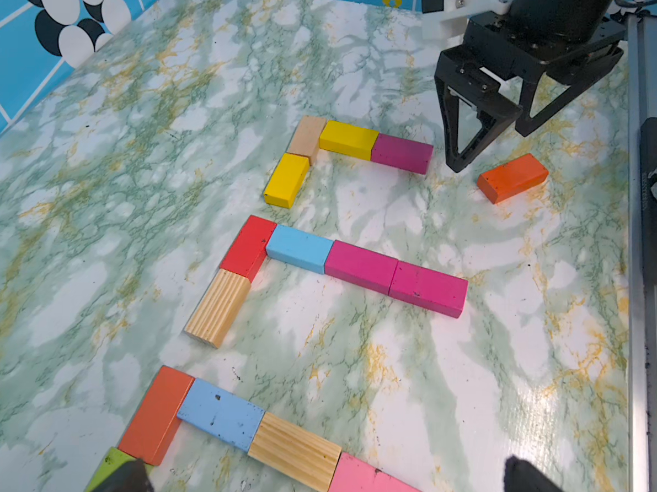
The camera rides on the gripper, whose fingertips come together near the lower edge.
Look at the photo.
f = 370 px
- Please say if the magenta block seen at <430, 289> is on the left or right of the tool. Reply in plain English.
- The magenta block seen at <430, 289> lies to the gripper's right.
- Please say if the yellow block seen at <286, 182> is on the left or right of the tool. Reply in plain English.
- The yellow block seen at <286, 182> lies to the gripper's left.
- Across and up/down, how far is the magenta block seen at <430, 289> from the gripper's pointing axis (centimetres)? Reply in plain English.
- The in-plane displacement from the gripper axis to the magenta block seen at <430, 289> amounts to 9.4 centimetres to the right and 6.5 centimetres down.
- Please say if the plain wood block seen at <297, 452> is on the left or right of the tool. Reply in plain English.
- The plain wood block seen at <297, 452> lies to the gripper's left.
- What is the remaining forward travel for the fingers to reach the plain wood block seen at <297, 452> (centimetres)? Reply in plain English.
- The remaining forward travel before the fingers are even with the plain wood block seen at <297, 452> is 11.2 centimetres.
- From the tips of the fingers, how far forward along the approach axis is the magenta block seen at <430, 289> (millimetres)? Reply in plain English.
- Along where the gripper points, the separation between its tips and the magenta block seen at <430, 289> is 207 millimetres.
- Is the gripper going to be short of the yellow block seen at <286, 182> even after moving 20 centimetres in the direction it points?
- yes
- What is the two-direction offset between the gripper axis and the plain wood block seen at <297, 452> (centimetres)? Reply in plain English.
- Aligning the claw with the plain wood block seen at <297, 452> in the gripper's own frame takes 1.3 centimetres to the left and 13.2 centimetres down.
